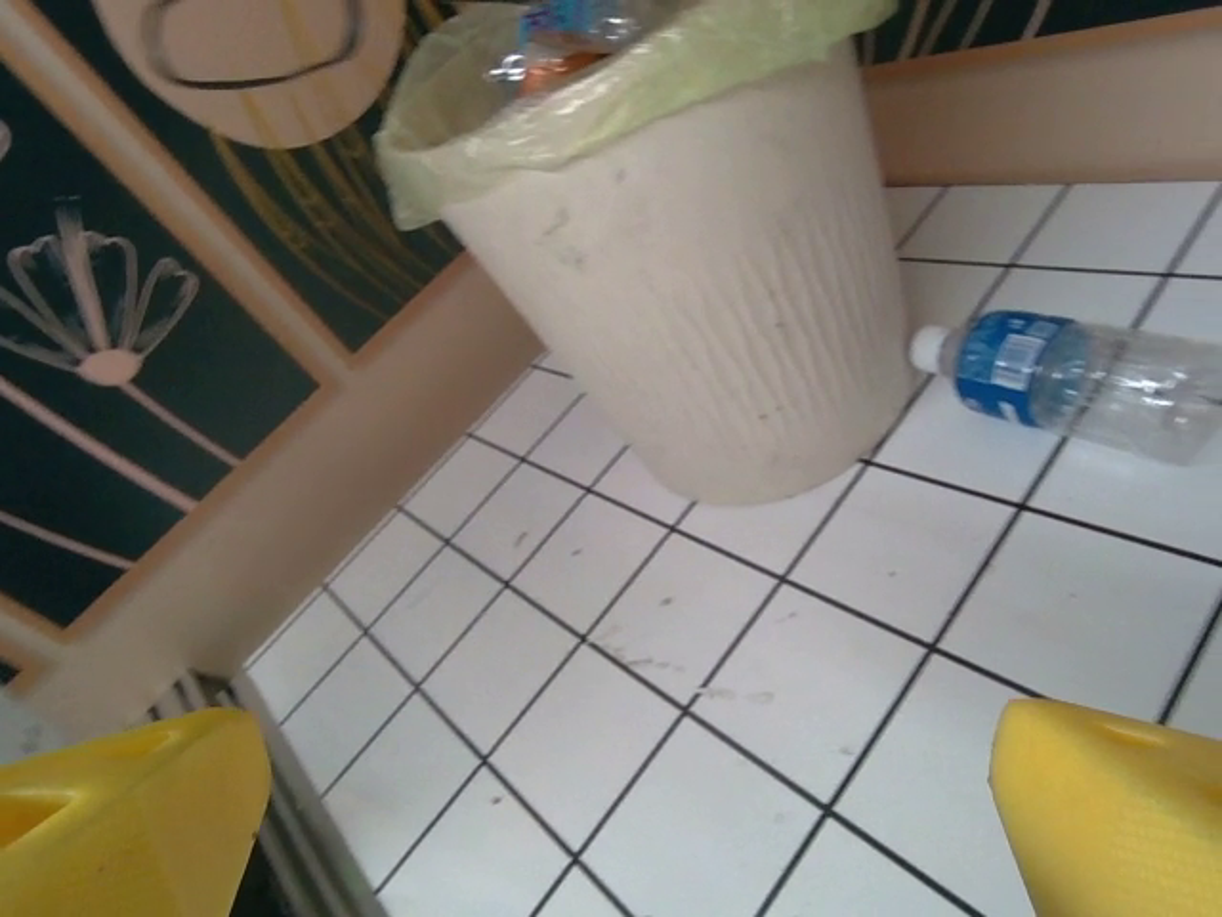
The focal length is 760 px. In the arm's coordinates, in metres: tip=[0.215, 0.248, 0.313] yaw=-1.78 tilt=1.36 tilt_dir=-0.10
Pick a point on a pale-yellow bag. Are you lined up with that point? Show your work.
Pale-yellow bag: pixel (631, 86)
Going straight down, the gripper lands: below the picture
Error right in the picture: about 0.009 m
Error up in the picture: about 0.289 m
Picture right, in the arm's axes = (cos(yaw), sin(yaw)) = (cos(-1.78), sin(-1.78)) = (-0.208, -0.978)
Picture up, in the arm's axes = (-sin(yaw), cos(yaw)) = (0.978, -0.208)
Move = error right * picture right + error up * picture up = 0.009 * (-0.208, -0.978) + 0.289 * (0.978, -0.208) = (0.281, -0.069) m
New position = tip + move = (0.215, 0.248) + (0.281, -0.069) = (0.496, 0.179) m
Distance to move = sqrt(0.281^2 + (-0.069)^2) = 0.289 m
Lined up (within 0.02 m)? 0.289 >= 0.02, so no
